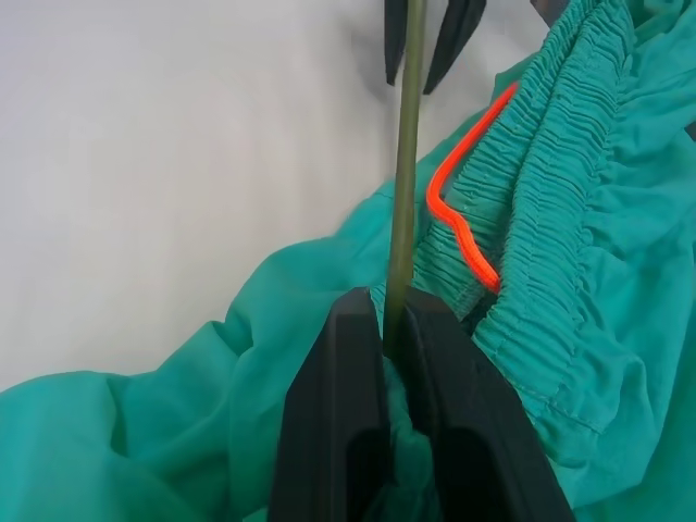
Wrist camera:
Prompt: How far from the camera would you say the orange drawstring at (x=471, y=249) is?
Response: 10.6cm

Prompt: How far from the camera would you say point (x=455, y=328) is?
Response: 7.5cm

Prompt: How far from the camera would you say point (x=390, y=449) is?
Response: 6.3cm

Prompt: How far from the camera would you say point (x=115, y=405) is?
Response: 10.0cm

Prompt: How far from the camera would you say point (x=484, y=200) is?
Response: 12.5cm

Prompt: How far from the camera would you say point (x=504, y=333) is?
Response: 9.1cm

